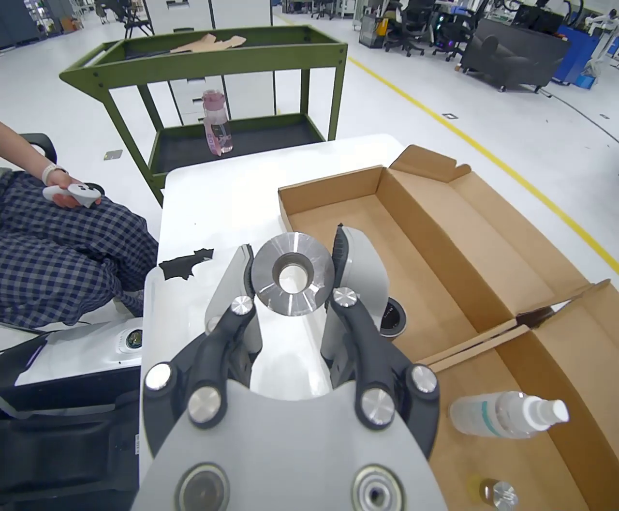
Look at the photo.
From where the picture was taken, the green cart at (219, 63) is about 558 millimeters away.
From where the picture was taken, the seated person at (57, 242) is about 546 millimeters away.
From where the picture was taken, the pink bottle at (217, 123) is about 829 millimeters away.
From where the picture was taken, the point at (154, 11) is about 1122 millimeters away.
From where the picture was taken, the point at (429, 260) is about 370 millimeters away.
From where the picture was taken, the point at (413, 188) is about 403 millimeters away.
